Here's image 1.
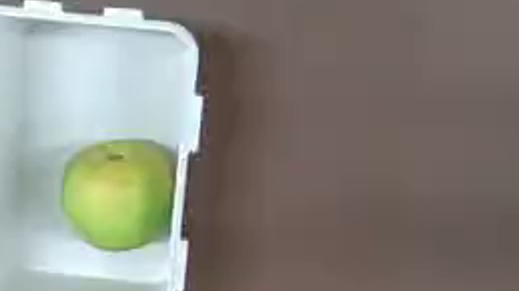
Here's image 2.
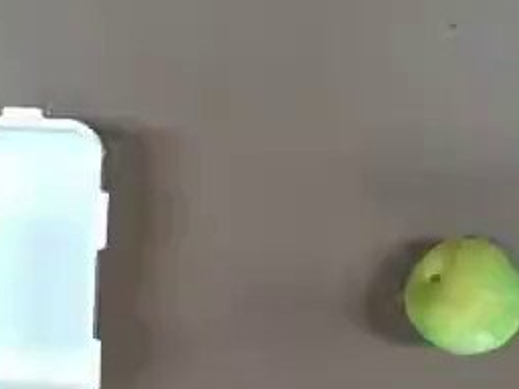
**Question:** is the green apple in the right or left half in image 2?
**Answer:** right

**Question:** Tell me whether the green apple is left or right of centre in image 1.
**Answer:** left

